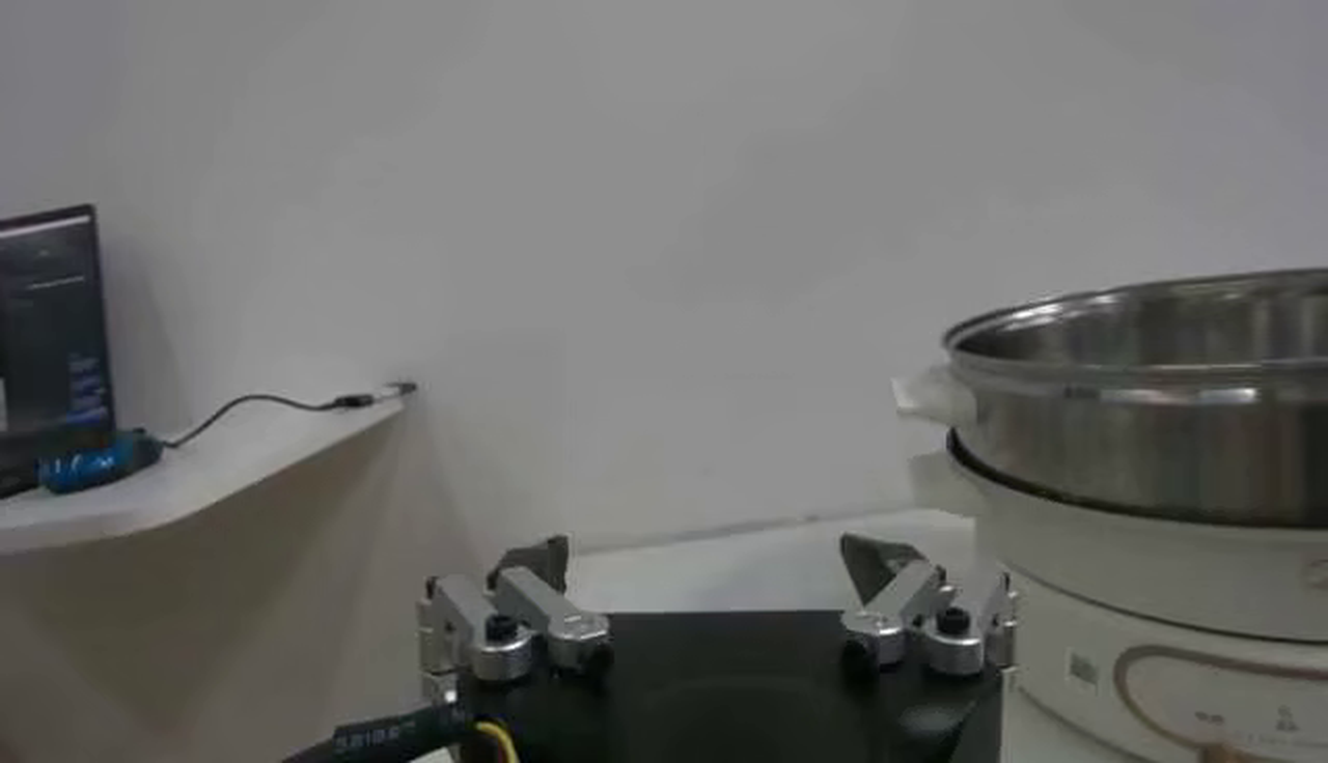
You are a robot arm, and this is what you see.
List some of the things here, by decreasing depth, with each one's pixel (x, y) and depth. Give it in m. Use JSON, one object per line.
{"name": "black computer monitor", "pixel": [54, 359], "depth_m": 0.712}
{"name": "white wall shelf", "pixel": [252, 444], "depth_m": 0.580}
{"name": "white electric steamer pot", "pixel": [1146, 465], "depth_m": 0.309}

